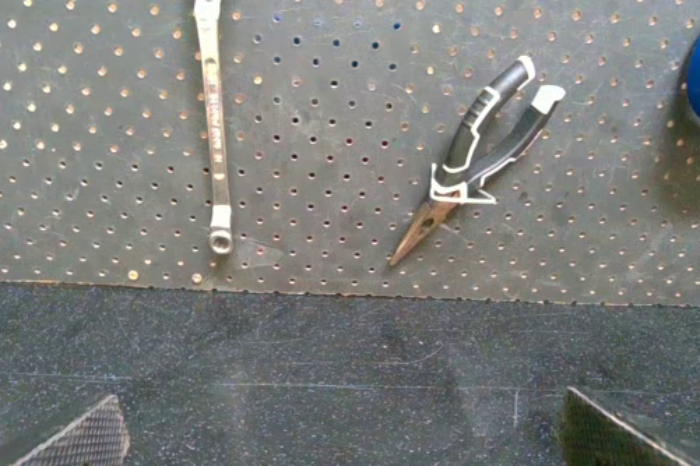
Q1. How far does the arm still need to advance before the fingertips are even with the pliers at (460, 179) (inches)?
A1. ~9.9 inches.

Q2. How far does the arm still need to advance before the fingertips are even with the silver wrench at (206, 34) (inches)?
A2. ~9.5 inches.

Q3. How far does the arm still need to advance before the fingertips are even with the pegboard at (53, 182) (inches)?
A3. ~9.8 inches.

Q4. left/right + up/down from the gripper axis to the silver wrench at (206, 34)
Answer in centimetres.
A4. Left: 8.7 centimetres, up: 7.3 centimetres.

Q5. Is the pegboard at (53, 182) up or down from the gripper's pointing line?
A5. Down.

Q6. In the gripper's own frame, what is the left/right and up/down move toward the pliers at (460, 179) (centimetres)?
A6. Right: 8.6 centimetres, down: 2.3 centimetres.

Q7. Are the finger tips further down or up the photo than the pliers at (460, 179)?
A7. Down.

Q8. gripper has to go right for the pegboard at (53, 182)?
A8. Nope.

